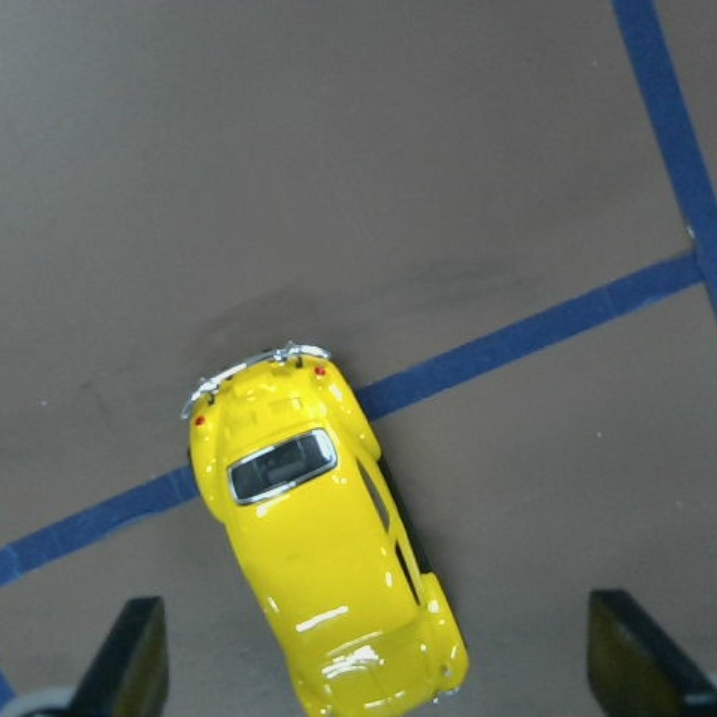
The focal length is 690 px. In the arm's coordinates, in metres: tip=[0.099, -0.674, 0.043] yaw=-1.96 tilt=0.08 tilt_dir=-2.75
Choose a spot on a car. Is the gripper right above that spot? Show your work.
Car: at (293, 477)
Where the gripper would land: (368, 589)
Error right in the image ≈ -0.018 m
Error up in the image ≈ 0.030 m
Image right, in the arm's axes = (cos(yaw), sin(yaw)) = (cos(-1.96), sin(-1.96)) = (-0.379, -0.925)
Image up, in the arm's axes = (-sin(yaw), cos(yaw)) = (0.925, -0.379)
Move = error right × image right + error up × image up = -0.018 × (-0.379, -0.925) + 0.030 × (0.925, -0.379) = (0.035, 0.005) m
Target = tip + move = (0.099, -0.674) + (0.035, 0.005) = (0.134, -0.669) m
Distance to move = √(0.035² + 0.005²) = 0.035 m
Lined up (within 0.02 m)? 0.035 ≥ 0.02, so no
